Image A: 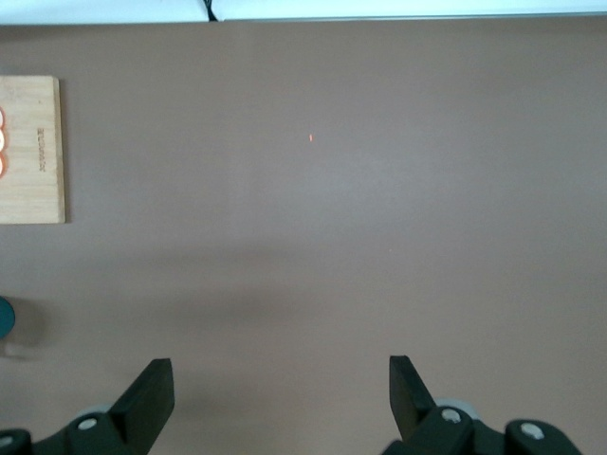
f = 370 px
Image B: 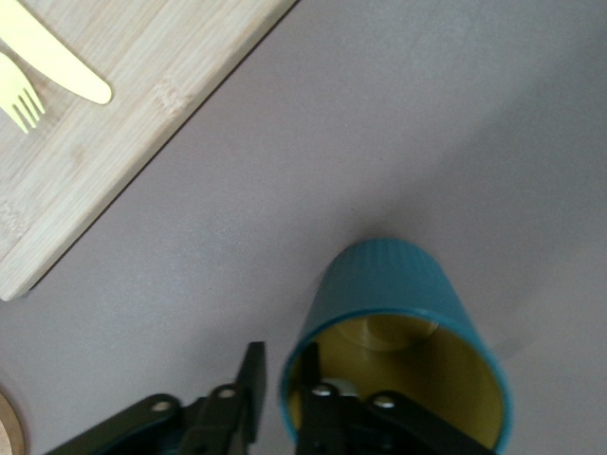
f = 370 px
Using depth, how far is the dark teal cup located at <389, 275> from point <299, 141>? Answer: 9.4 centimetres
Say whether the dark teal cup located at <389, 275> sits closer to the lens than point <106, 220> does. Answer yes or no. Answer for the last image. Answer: Yes
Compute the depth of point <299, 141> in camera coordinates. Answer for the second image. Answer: 20.7 centimetres
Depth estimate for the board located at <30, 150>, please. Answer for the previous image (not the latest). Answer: 58.9 centimetres
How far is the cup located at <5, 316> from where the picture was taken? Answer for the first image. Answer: 60.7 centimetres
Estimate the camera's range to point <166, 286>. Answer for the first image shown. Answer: 62.1 centimetres
